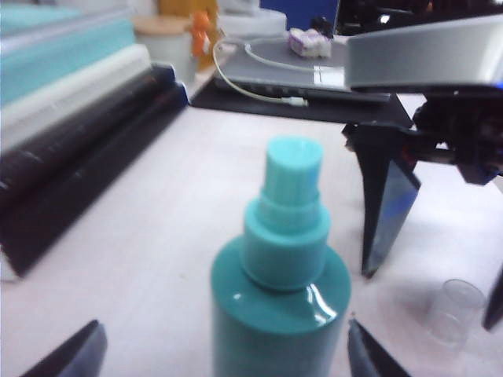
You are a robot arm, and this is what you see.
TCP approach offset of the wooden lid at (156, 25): 41 centimetres
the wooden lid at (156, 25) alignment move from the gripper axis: left: 12 centimetres, then up: 4 centimetres
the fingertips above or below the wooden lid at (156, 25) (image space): below
